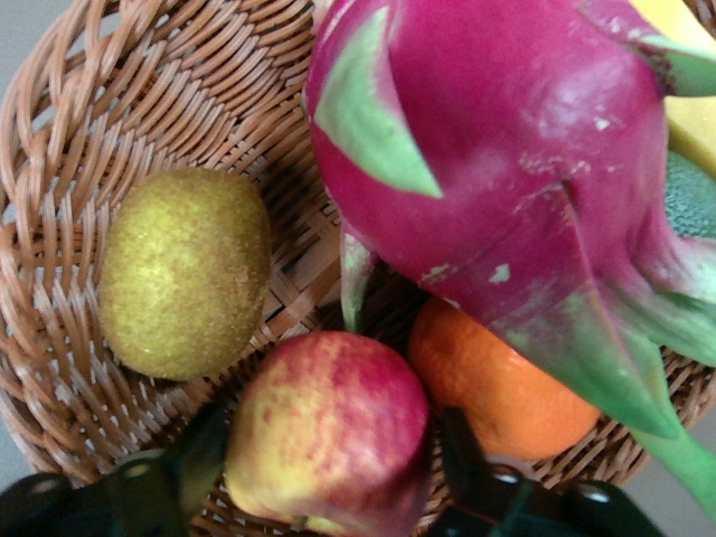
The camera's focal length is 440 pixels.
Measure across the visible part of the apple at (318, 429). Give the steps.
Physical span ≈ 6.3 cm
Endpoints: (234, 416), (429, 448)
Span in the image = √((429 - 234)² + (448 - 416)²) = 198 px
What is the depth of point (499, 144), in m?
0.093
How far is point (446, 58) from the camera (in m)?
0.094
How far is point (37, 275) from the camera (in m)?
0.119
